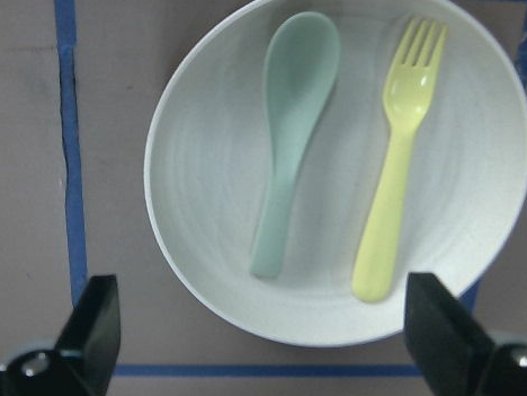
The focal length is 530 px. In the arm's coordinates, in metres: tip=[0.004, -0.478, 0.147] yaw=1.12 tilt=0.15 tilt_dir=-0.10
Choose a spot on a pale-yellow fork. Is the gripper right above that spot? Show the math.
Pale-yellow fork: pixel (394, 182)
Where the gripper would land: (237, 146)
Error right in the picture ≈ 0.085 m
Error up in the picture ≈ -0.019 m
Picture right, in the arm's axes = (cos(yaw), sin(yaw)) = (cos(1.12), sin(1.12)) = (0.436, 0.900)
Picture up, in the arm's axes = (-sin(yaw), cos(yaw)) = (-0.900, 0.436)
Move = error right * picture right + error up * picture up = 0.085 * (0.436, 0.900) + (-0.019) * (-0.900, 0.436) = (0.054, 0.068) m
Target = tip + move = (0.004, -0.478) + (0.054, 0.068) = (0.058, -0.410) m
Length of the move = sqrt(0.054^2 + 0.068^2) = 0.087 m
Lined up (within 0.02 m)? 0.087 >= 0.02, so no
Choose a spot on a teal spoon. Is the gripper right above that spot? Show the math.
Teal spoon: pixel (291, 135)
Where the gripper would land: (237, 146)
Error right in the picture ≈ 0.029 m
Error up in the picture ≈ 0.006 m
Picture right, in the arm's axes = (cos(yaw), sin(yaw)) = (cos(1.12), sin(1.12)) = (0.436, 0.900)
Picture up, in the arm's axes = (-sin(yaw), cos(yaw)) = (-0.900, 0.436)
Move = error right * picture right + error up * picture up = 0.029 * (0.436, 0.900) + 0.006 * (-0.900, 0.436) = (0.007, 0.029) m
Target = tip + move = (0.004, -0.478) + (0.007, 0.029) = (0.011, -0.449) m
Length of the move = sqrt(0.007^2 + 0.029^2) = 0.030 m
Lined up (within 0.02 m)? 0.030 >= 0.02, so no
